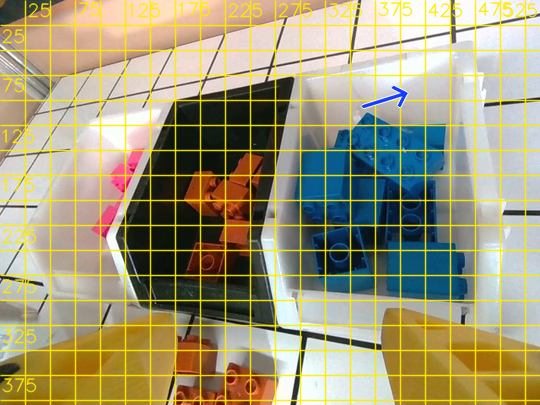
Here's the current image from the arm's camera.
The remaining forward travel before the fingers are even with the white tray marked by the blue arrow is 184 millimetres.
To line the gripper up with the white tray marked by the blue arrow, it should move 96 millimetres right and 38 millimetres up.
